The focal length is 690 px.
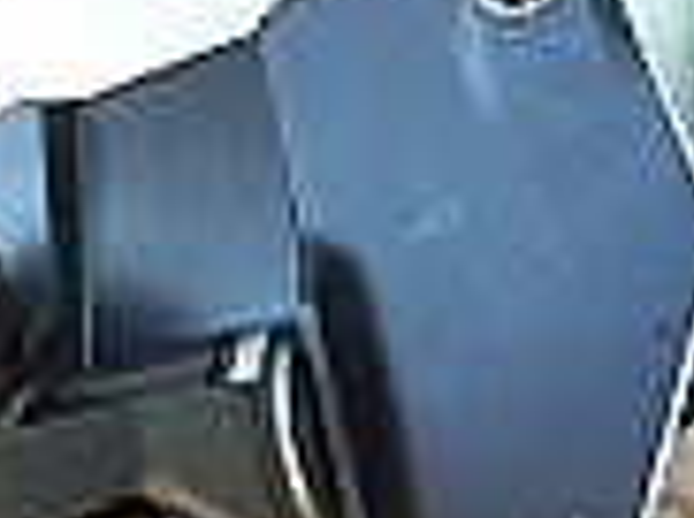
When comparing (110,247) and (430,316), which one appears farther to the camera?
(110,247)

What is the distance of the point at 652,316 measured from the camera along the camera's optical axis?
0.39 metres

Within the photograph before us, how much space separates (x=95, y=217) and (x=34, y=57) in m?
0.43

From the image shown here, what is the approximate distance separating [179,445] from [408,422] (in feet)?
0.54

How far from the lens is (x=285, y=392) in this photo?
0.34 metres

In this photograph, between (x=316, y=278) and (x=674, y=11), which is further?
(x=674, y=11)

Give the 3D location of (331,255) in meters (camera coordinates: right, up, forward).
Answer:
(-0.010, 0.003, 0.437)

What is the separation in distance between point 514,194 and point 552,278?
0.181ft

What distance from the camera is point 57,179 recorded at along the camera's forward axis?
528 mm

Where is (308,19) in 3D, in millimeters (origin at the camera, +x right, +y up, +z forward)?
(-27, 169, 476)

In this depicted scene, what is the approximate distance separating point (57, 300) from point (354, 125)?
253 mm

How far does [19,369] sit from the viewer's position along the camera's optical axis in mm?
467

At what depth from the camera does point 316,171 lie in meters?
0.45

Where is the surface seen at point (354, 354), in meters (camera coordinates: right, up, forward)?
(0.004, -0.057, 0.419)

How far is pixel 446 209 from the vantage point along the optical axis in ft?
1.41

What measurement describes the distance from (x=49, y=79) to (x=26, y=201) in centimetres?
37.8

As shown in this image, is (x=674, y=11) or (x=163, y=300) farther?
(x=674, y=11)

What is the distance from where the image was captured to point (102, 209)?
0.53 m

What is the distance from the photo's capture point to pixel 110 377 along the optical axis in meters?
0.37

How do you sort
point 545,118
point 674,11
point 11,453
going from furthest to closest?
point 674,11, point 545,118, point 11,453

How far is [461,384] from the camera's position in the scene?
1.332ft

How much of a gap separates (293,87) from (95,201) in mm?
191

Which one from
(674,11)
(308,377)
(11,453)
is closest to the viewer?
(11,453)
